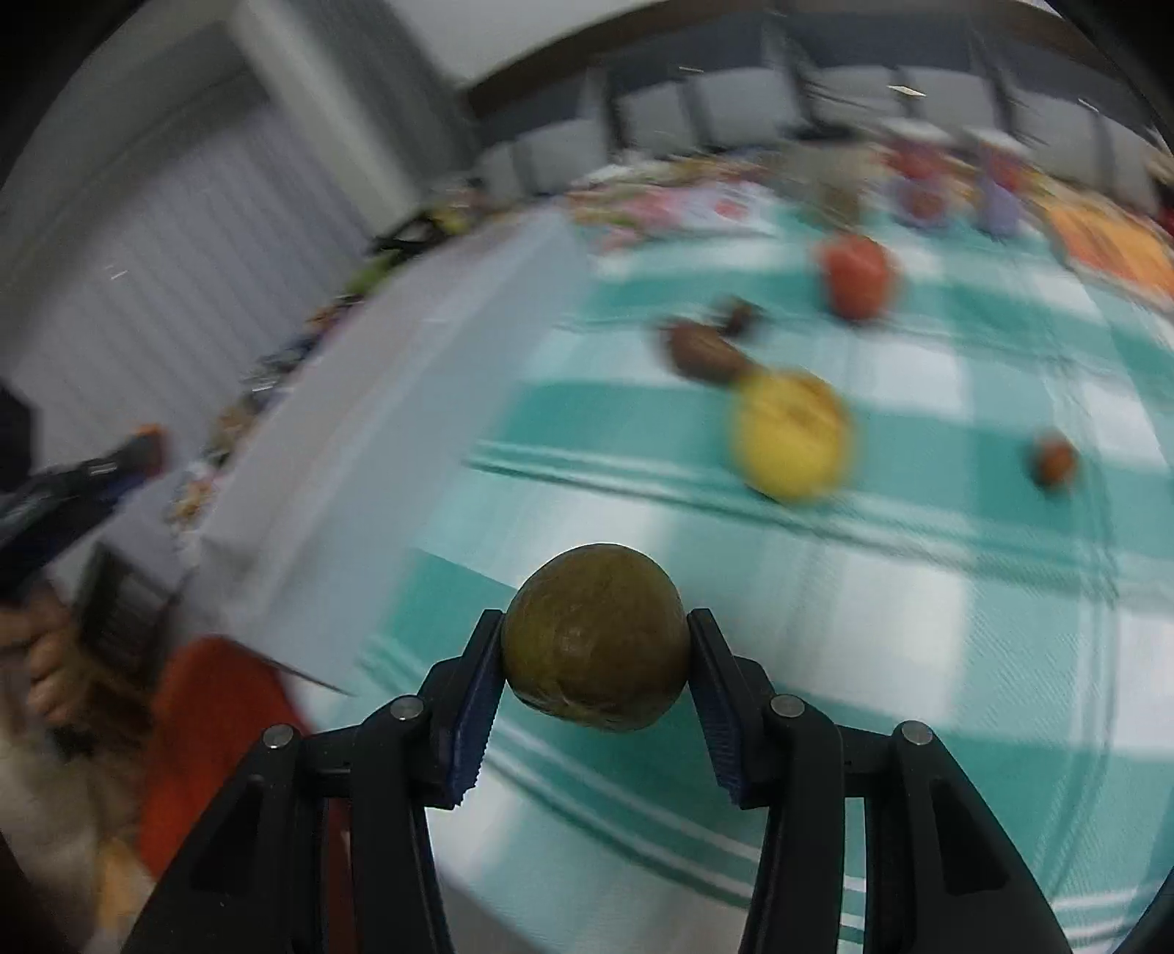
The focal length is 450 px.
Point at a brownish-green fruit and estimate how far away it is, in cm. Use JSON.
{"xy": [593, 634], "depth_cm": 8.9}
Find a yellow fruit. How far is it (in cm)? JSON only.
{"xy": [792, 425], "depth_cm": 19.2}
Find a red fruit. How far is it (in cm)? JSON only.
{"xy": [858, 269], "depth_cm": 23.9}
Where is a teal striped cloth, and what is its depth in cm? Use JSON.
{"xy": [931, 614], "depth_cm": 15.7}
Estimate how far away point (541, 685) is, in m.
0.093
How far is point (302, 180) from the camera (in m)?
2.022
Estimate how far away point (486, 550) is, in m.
0.292
